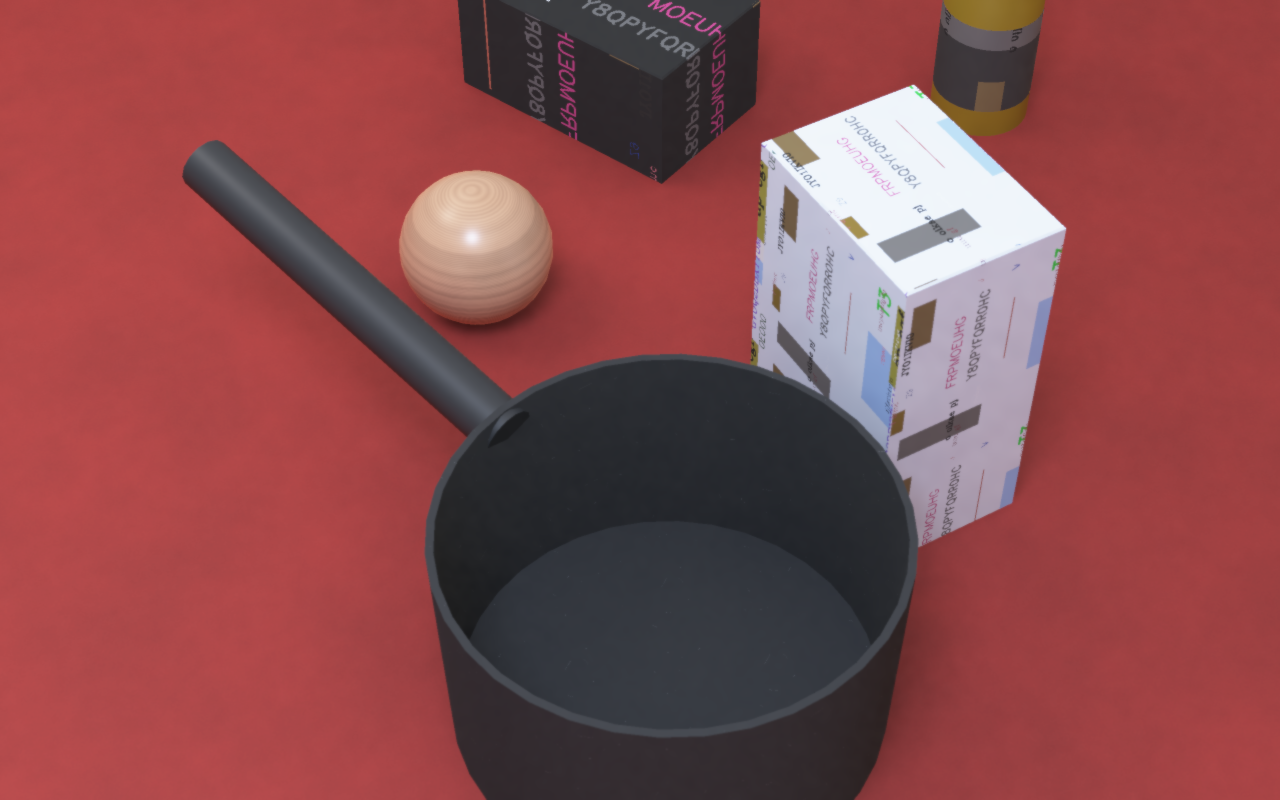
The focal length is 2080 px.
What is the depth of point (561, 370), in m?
0.901
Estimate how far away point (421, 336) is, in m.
0.771
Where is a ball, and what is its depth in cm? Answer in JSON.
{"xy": [476, 247], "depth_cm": 87.2}
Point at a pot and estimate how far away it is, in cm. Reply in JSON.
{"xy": [635, 555], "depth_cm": 82.6}
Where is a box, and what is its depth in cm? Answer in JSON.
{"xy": [619, 70], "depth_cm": 95.2}
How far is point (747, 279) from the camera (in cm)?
93.9
